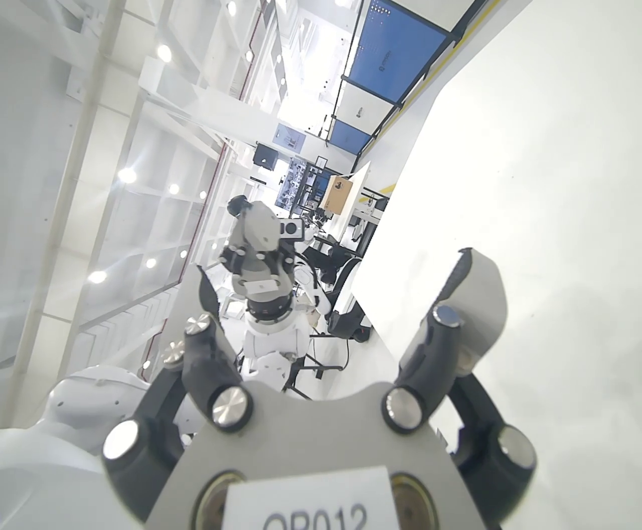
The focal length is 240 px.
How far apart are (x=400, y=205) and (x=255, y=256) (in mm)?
420

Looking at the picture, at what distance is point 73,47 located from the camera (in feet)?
7.640

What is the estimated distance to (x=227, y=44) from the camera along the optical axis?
411.6 cm

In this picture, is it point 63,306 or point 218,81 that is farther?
point 218,81

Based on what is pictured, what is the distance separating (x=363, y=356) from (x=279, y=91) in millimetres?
5859

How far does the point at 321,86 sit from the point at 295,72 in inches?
27.45

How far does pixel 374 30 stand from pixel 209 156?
3842mm

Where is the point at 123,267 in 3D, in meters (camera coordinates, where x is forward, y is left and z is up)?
(3.826, 3.458, -0.215)

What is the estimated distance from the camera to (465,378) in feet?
0.273

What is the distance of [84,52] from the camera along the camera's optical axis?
241.2 cm

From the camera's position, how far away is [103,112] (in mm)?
2705

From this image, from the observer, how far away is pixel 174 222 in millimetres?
4605

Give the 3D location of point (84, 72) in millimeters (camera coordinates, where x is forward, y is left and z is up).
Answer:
(2480, 2716, 2053)

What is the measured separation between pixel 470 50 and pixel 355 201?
5.608ft

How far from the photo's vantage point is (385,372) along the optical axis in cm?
162.8

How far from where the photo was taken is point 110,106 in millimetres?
2713

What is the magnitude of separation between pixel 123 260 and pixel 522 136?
5.083 metres

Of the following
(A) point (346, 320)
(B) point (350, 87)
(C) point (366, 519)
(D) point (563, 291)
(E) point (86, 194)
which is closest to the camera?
(C) point (366, 519)

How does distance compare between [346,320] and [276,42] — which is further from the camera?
[276,42]

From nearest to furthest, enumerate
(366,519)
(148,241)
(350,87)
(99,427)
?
1. (366,519)
2. (99,427)
3. (350,87)
4. (148,241)

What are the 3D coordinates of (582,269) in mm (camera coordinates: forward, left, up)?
(165, -187, -11)

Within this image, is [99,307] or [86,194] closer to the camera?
[86,194]

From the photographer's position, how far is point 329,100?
5206mm
